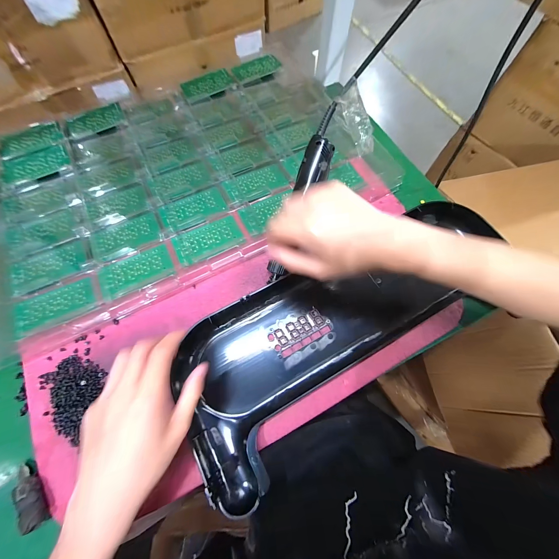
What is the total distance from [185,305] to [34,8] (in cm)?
85.9

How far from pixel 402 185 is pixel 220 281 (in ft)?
1.21

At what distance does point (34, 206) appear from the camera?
1.328 ft

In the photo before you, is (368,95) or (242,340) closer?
(242,340)

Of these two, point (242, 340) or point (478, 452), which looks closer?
point (242, 340)

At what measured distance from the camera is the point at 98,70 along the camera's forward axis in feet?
2.43

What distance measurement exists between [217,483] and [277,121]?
57.4 cm

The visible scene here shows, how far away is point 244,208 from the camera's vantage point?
1.313ft

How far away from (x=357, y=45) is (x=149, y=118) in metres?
1.67

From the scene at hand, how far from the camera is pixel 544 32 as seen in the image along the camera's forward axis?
577 millimetres

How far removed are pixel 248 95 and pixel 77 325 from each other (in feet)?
1.71

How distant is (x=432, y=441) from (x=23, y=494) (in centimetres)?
98.6

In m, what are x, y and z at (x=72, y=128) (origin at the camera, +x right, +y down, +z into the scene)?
(-0.394, -0.286, 0.456)

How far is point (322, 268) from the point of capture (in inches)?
9.31

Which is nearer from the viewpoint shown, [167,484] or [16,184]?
[167,484]

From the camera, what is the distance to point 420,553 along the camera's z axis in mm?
258

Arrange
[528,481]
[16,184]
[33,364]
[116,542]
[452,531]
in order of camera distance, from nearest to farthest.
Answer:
[116,542] → [528,481] → [452,531] → [33,364] → [16,184]

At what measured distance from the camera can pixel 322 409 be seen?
0.31 meters

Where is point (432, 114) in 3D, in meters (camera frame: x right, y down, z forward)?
(1.047, -1.124, 1.640)

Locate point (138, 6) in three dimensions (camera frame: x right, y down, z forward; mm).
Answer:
(-399, -771, 678)

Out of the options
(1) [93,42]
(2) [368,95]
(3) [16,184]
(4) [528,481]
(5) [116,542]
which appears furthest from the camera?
(2) [368,95]

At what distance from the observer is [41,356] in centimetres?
32.5

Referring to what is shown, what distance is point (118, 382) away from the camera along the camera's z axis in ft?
0.70
